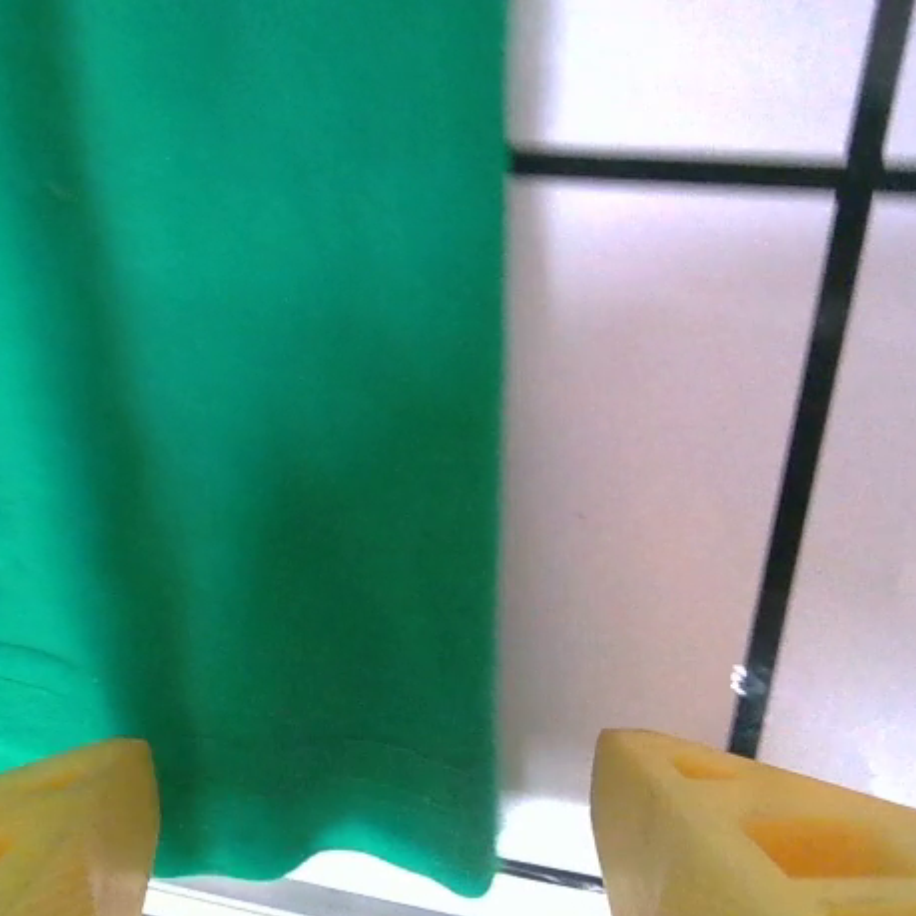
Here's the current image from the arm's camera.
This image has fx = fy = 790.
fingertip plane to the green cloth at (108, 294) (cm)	3.7
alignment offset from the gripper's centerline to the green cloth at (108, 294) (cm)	3.5 to the left, then 4.9 up
